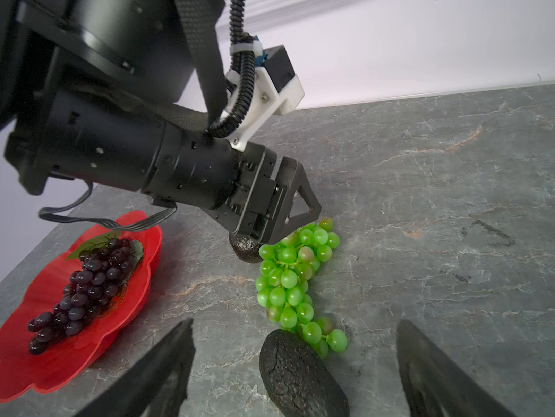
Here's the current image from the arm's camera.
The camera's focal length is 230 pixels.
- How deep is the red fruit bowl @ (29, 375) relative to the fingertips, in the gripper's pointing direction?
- approximately 110 millimetres
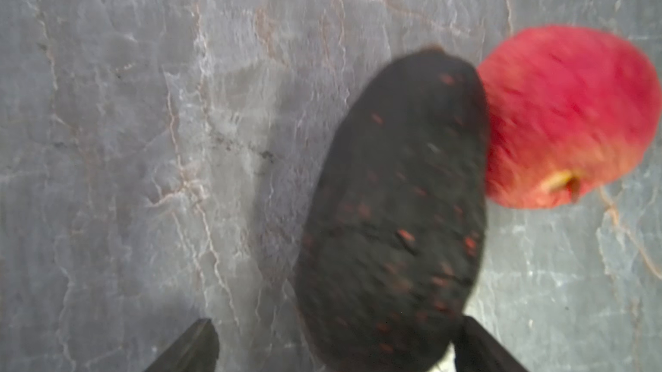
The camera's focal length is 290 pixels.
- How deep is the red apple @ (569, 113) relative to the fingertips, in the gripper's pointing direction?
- approximately 20 millimetres
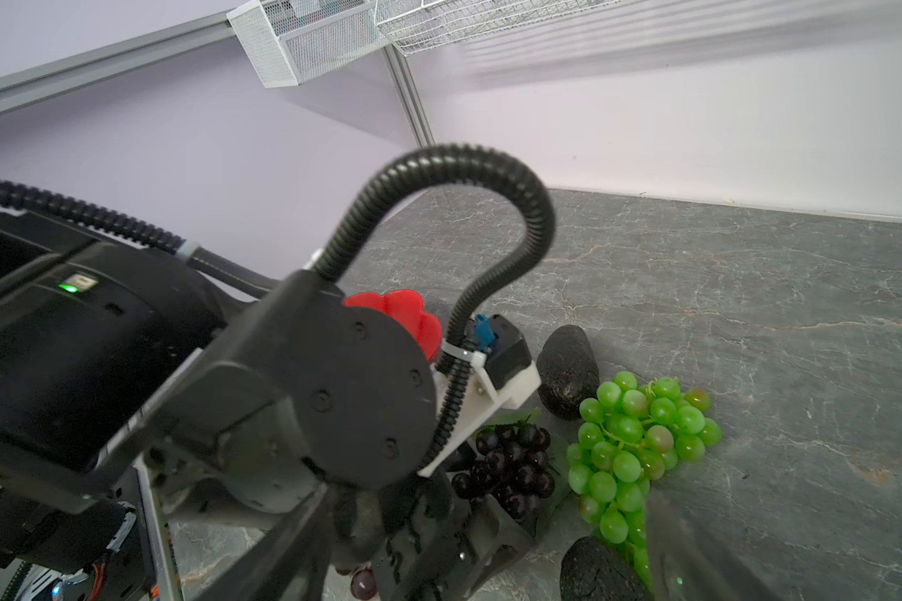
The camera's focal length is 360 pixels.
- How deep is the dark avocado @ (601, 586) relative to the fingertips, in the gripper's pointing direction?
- approximately 54 millimetres
